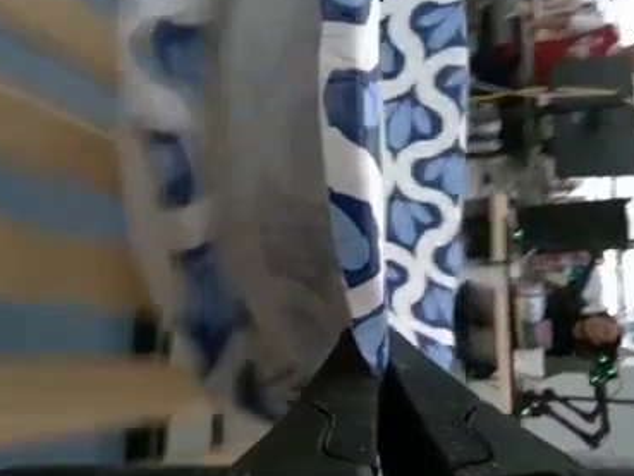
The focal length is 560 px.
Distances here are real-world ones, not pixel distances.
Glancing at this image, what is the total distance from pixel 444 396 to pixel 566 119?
2779 mm

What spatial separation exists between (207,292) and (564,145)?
107.57 inches

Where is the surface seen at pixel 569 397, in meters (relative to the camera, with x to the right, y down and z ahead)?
(1.116, 0.708, 2.401)

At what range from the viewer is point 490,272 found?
7.427 feet

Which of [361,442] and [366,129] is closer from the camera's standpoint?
[361,442]

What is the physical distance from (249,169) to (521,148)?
2.771 metres

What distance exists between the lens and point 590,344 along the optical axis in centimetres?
238.1

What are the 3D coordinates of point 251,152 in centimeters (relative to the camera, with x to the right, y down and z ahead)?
(-1.3, -1.7, 11.0)

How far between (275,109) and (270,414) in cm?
6.6

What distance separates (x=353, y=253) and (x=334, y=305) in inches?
0.61

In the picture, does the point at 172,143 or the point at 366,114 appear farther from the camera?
the point at 172,143

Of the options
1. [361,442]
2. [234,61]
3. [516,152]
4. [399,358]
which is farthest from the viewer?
[516,152]

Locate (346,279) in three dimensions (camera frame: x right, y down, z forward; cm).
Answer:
(0.5, 0.7, 9.3)

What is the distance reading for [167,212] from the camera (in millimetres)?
126

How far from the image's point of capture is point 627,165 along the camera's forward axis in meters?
2.468

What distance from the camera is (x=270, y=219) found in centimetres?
10.9

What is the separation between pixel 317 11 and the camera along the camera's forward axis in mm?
94

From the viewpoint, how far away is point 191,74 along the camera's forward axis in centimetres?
11.8

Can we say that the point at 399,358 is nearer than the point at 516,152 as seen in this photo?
Yes

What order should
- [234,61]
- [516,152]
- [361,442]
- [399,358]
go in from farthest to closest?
[516,152], [234,61], [399,358], [361,442]

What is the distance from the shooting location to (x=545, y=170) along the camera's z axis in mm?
2646

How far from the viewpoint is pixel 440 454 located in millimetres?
61

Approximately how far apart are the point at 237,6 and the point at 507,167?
9.089 ft
